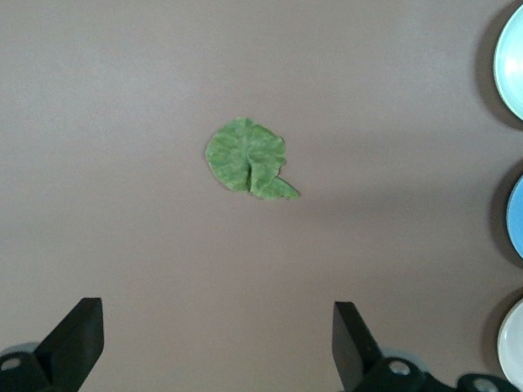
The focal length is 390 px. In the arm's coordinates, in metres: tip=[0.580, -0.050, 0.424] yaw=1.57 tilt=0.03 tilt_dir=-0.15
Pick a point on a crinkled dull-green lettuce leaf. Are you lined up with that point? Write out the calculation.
Crinkled dull-green lettuce leaf: at (245, 154)
Spot straight below the gripper: (238, 182)
Error right in the image ~ 0.012 m
Error up in the image ~ 0.043 m
Image right, in the arm's axes = (cos(yaw), sin(yaw)) = (cos(1.57), sin(1.57)) = (0.001, 1.000)
Image up, in the arm's axes = (-sin(yaw), cos(yaw)) = (-1.000, 0.001)
Move = error right * image right + error up * image up = 0.012 * (0.001, 1.000) + 0.043 * (-1.000, 0.001) = (-0.043, 0.012) m
Target = tip + move = (0.580, -0.050) + (-0.043, 0.012) = (0.537, -0.038) m
Distance to move = sqrt((-0.043)**2 + 0.012**2) = 0.045 m
Lined up (within 0.02 m)? 0.045 >= 0.02, so no
